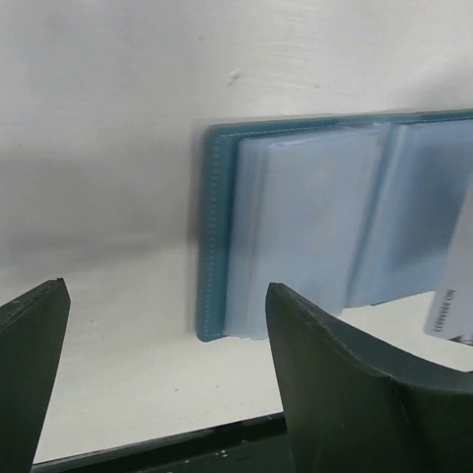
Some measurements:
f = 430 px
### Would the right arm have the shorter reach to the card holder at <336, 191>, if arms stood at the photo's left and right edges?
Yes

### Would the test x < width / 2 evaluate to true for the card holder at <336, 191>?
No

